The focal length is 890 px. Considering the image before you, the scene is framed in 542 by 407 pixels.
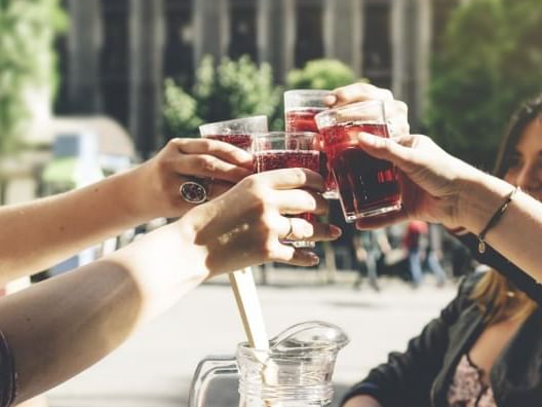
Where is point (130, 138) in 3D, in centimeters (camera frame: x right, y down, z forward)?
(-603, -281, 3873)

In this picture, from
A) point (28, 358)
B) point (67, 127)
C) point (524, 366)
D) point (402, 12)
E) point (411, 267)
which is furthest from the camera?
point (402, 12)

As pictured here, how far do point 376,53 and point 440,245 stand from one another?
33.4ft

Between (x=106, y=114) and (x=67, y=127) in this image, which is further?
(x=106, y=114)

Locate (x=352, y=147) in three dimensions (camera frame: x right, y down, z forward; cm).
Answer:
(14, -10, 156)

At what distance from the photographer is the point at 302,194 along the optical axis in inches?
53.6

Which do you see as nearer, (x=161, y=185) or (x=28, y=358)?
(x=28, y=358)

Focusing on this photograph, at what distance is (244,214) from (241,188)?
0.04m

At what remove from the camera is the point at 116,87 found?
38790mm

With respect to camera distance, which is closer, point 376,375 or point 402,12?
point 376,375

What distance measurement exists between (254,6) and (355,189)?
36.8 metres

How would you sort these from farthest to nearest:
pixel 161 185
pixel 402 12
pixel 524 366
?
pixel 402 12, pixel 524 366, pixel 161 185

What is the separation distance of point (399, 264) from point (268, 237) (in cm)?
1620

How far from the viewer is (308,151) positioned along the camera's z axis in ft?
5.12

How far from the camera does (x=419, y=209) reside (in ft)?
5.40

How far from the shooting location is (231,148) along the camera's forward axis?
1613 mm

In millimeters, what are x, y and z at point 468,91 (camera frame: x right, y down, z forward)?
(6700, -3778, 29892)

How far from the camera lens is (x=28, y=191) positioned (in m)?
25.0

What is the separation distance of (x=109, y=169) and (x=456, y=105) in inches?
492

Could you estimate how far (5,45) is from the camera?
18.8 meters

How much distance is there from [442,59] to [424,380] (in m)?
30.2

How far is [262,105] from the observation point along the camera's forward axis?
1195 inches

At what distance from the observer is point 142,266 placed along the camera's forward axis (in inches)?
46.4
